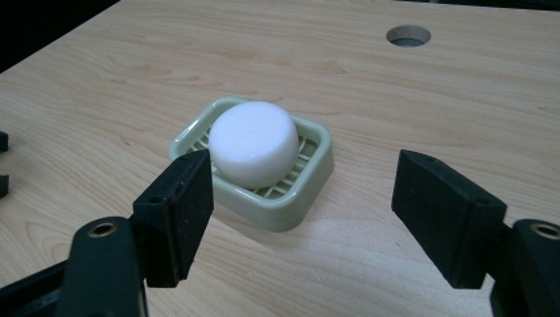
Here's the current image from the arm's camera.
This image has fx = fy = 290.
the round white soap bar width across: 2.5 inches
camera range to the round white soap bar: 7.8 inches
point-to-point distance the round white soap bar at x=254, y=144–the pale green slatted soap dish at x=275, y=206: 1.7 inches
